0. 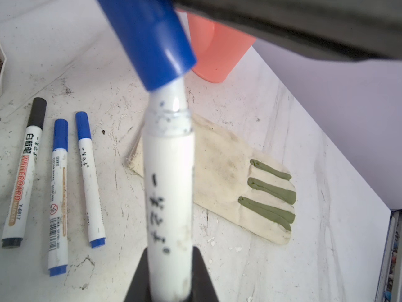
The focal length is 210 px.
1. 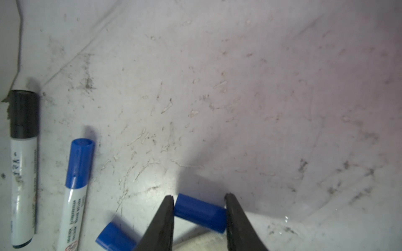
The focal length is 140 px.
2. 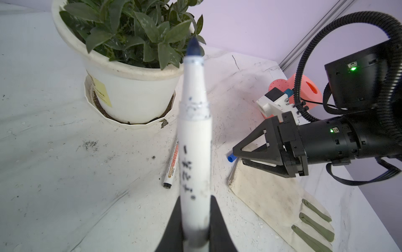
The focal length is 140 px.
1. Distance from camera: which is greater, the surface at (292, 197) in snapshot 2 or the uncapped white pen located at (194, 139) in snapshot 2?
the surface at (292, 197) in snapshot 2
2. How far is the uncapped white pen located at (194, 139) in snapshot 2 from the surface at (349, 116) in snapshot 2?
24.6cm
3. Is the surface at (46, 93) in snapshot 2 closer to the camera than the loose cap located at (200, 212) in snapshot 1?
no
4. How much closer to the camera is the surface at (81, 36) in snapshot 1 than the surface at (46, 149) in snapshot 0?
9.7cm
